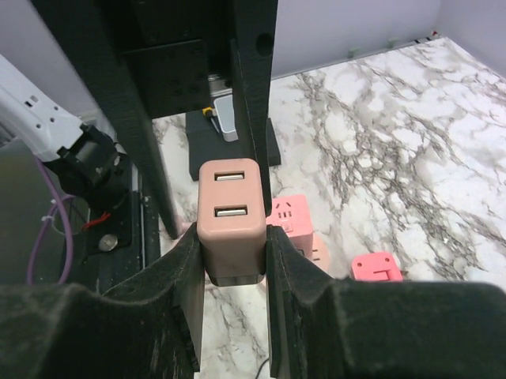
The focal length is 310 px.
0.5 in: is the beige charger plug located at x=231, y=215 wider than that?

yes

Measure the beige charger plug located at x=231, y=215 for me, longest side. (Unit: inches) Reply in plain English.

About 2.1 in, I think.

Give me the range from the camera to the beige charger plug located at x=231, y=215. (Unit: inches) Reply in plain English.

Close to 4.6 in.

